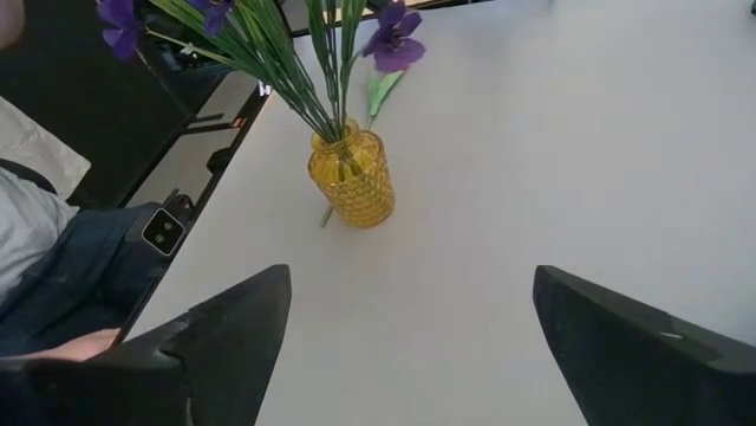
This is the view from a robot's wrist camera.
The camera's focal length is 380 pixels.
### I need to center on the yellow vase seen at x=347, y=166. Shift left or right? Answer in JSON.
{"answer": "left"}

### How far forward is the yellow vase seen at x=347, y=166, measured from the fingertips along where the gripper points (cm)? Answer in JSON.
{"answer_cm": 23.5}

